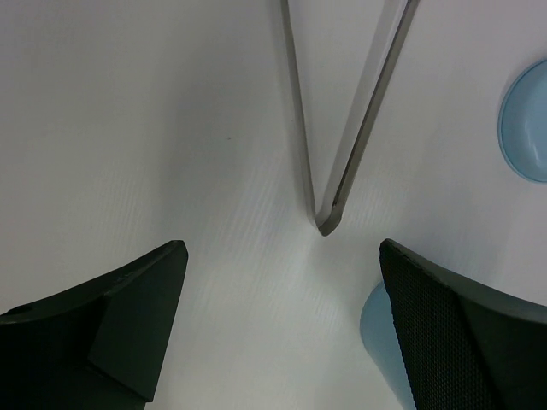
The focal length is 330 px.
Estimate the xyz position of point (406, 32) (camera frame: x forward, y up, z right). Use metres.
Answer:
(0.265, 0.138, 0.103)

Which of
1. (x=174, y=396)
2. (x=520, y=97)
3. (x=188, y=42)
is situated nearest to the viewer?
(x=188, y=42)

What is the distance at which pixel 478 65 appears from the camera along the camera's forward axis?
27.6 centimetres

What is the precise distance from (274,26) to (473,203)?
22.8 cm

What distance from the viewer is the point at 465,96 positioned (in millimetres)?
279

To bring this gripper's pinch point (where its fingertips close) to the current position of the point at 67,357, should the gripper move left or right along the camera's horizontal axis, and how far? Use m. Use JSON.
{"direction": "left", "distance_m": 0.046}

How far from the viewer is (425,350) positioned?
0.102 m

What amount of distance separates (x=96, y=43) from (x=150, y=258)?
0.659ft

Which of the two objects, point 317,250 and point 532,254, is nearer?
point 317,250

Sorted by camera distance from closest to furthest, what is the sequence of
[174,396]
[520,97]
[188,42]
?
[188,42] → [520,97] → [174,396]

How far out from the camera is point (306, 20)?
10.00 inches

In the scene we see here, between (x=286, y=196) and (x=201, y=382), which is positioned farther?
(x=201, y=382)

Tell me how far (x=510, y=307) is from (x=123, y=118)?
259 millimetres

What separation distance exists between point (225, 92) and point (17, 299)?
9.15 inches

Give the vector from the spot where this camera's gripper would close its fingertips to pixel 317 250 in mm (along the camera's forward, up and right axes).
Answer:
(137, -20, 33)

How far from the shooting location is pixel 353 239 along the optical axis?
28.9 centimetres

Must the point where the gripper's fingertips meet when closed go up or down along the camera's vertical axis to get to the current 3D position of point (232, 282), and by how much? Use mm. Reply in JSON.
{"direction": "down", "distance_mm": 46}

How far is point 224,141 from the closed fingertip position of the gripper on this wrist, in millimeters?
139

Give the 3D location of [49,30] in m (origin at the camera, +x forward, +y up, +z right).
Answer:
(0.235, 0.125, -0.163)

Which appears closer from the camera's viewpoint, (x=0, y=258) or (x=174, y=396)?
(x=0, y=258)

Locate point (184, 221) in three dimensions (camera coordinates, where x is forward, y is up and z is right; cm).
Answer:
(26.8, -1.3, -7.5)

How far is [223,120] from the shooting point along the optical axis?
0.849 ft

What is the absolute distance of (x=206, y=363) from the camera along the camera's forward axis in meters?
0.293

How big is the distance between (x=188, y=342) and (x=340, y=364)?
141 millimetres

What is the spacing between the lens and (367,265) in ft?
0.966

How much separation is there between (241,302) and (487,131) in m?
0.260

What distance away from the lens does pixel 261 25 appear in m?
0.251
